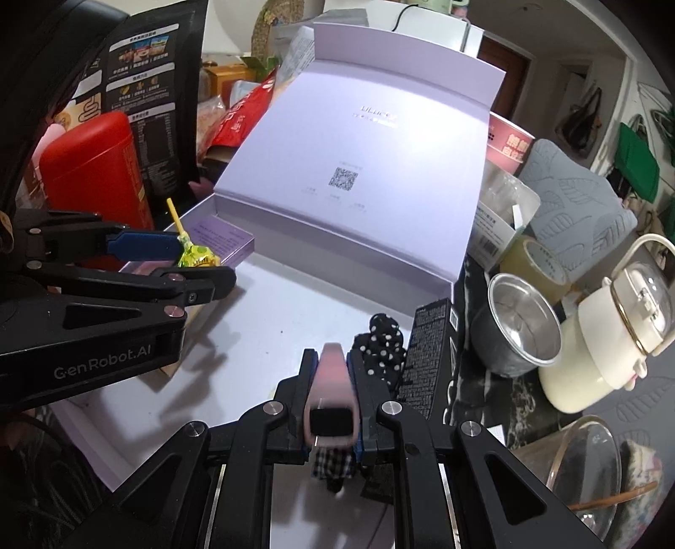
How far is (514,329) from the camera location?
219 millimetres

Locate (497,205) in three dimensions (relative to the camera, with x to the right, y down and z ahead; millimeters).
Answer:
(200, -100, 257)

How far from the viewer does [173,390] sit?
0.482 ft

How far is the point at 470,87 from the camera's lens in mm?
192

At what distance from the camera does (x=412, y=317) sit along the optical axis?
0.22m

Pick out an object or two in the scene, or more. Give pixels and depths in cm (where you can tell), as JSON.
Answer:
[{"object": "pink tube", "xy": [331, 380]}, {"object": "dotted cloth", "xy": [384, 342], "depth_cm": 13.9}]

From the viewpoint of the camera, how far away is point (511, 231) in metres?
0.24

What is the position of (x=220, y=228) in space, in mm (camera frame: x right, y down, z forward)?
(-84, -45, 179)

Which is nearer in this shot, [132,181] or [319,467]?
[319,467]

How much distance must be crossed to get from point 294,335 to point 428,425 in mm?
135

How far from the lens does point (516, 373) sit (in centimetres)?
17.4

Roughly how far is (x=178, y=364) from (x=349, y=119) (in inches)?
9.96

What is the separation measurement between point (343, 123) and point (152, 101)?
0.21 m

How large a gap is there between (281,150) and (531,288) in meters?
0.27

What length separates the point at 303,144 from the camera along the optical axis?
205 mm

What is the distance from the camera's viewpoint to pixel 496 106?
225.0 centimetres

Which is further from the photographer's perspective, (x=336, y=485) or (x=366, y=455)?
(x=336, y=485)

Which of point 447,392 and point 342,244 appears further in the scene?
point 342,244
